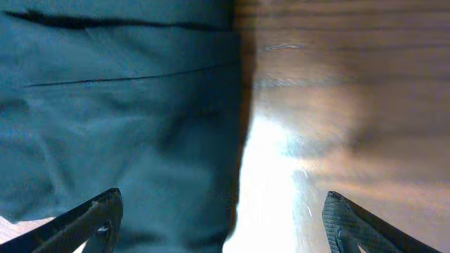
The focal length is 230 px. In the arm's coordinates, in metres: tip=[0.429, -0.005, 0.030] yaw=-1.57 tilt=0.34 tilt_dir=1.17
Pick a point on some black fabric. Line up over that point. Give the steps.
Black fabric: pixel (121, 98)
Spot straight below the gripper: (245, 165)
Gap right in the image ~ -0.062 m
Gap up in the image ~ 0.040 m
Image right, in the arm's axes = (cos(yaw), sin(yaw)) = (cos(-1.57), sin(-1.57)) = (0.001, -1.000)
Image up, in the arm's axes = (-sin(yaw), cos(yaw)) = (1.000, 0.001)
Move = gap right * image right + gap up * image up = -0.062 * (0.001, -1.000) + 0.040 * (1.000, 0.001) = (0.040, 0.062) m
Target = tip + move = (0.429, -0.005) + (0.040, 0.062) = (0.469, 0.057) m
Length of the move = sqrt(0.040**2 + 0.062**2) = 0.074 m
Already lined up (within 0.02 m)? 0.074 >= 0.02, so no
